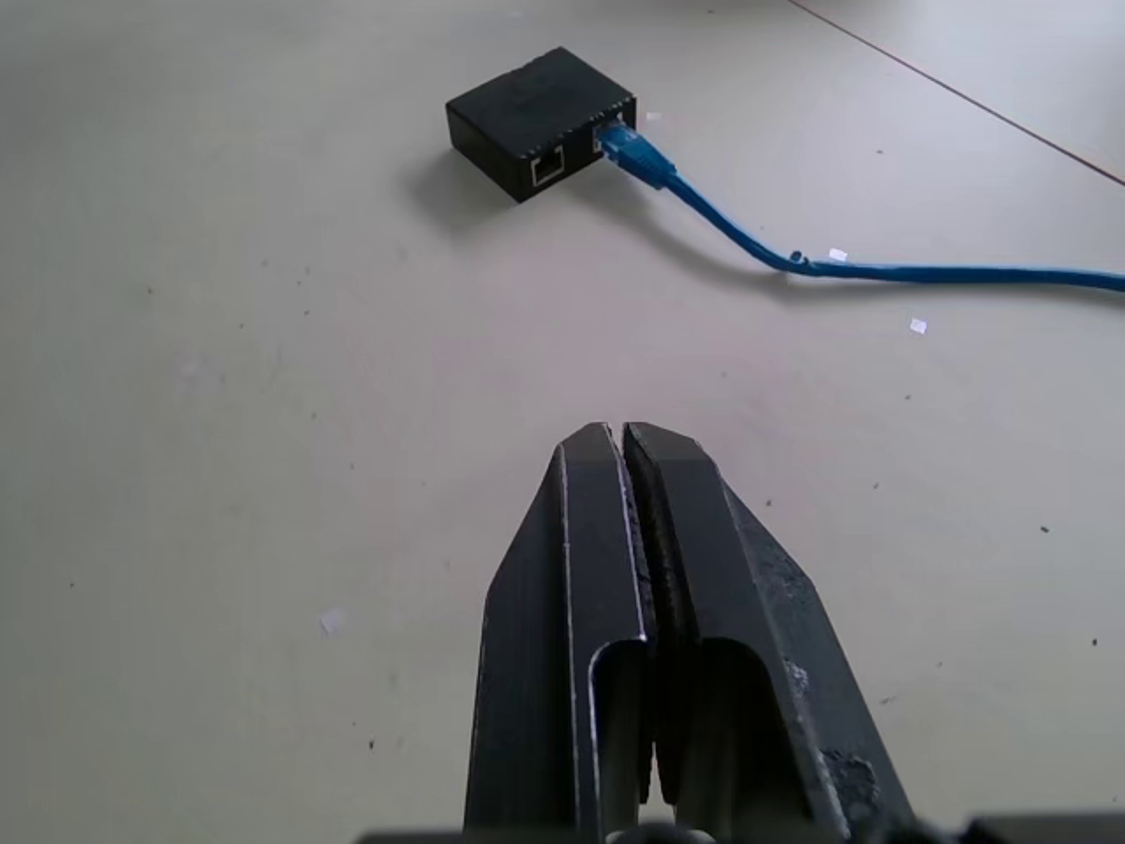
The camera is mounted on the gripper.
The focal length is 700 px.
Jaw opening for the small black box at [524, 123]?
Somewhere near 6.3 cm.
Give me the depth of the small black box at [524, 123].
The small black box at [524, 123] sits about 25.4 cm away.
